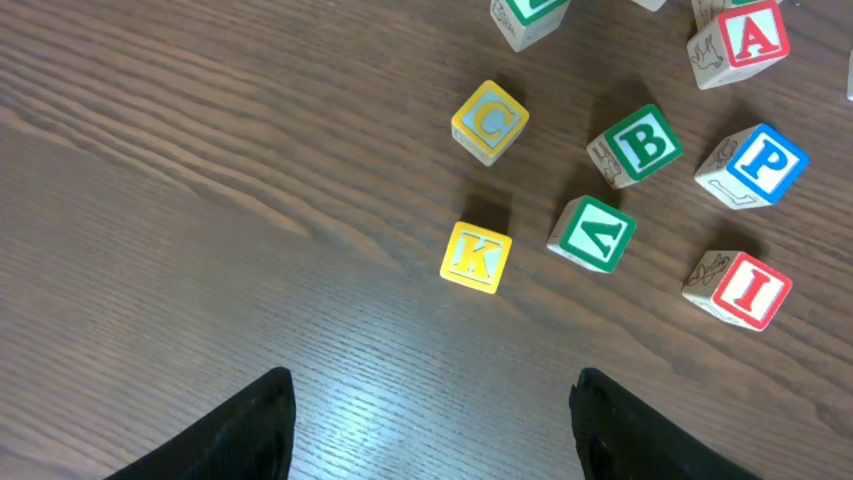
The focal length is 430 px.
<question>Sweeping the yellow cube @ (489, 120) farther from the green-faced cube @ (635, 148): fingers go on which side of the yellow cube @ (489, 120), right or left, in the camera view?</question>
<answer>right</answer>
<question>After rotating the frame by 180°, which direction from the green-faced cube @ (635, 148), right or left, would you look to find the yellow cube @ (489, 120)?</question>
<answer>right</answer>
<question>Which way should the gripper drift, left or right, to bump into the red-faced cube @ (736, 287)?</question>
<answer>right</answer>
